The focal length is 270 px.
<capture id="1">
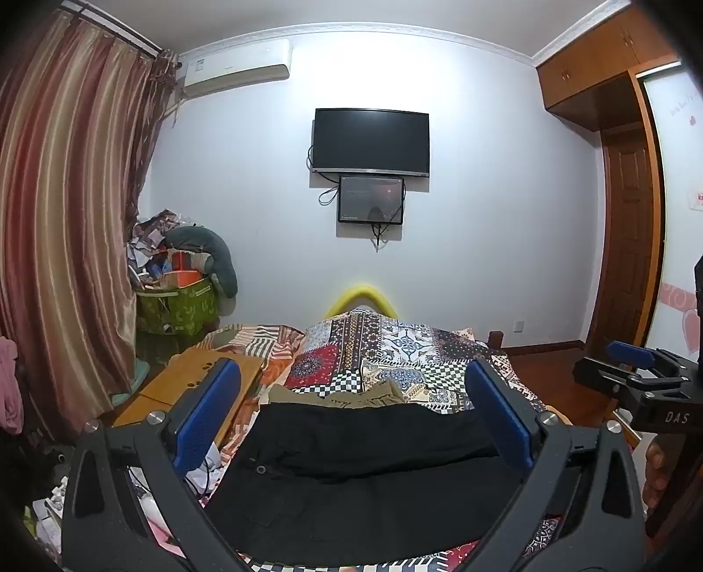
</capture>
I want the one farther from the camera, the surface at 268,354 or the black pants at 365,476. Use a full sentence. Between the surface at 268,354 and the black pants at 365,476, the greater distance from the camera belongs to the surface at 268,354.
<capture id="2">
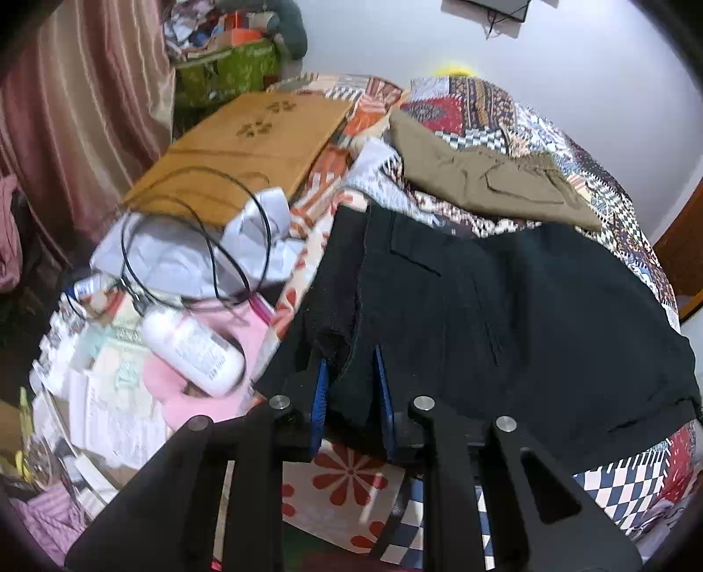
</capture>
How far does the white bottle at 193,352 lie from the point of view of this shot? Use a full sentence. The distance from the camera to the white bottle at 193,352 is 26.5 cm.
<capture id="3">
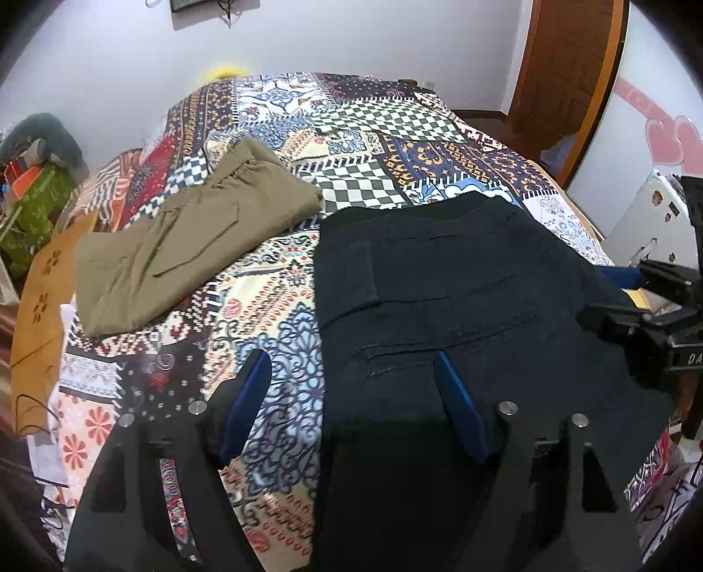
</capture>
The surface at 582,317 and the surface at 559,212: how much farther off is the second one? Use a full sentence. The additional distance from the camera to the surface at 559,212, beyond the surface at 582,317, is 17.0 cm.
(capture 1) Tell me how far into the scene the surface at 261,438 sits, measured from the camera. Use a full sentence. Seen from the camera, the surface at 261,438 lies at a depth of 45.9 cm.
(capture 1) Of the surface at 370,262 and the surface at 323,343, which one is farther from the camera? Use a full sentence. Looking at the surface at 323,343 and the surface at 370,262, the one further back is the surface at 370,262.
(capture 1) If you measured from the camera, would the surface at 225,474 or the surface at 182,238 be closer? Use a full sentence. Weighing the surface at 225,474 against the surface at 182,238 for camera distance, the nearer is the surface at 225,474.
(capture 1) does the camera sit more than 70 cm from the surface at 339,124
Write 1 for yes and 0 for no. 1
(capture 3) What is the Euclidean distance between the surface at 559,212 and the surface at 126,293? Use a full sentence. The segment joining the surface at 559,212 and the surface at 126,293 has a length of 56.8 cm.
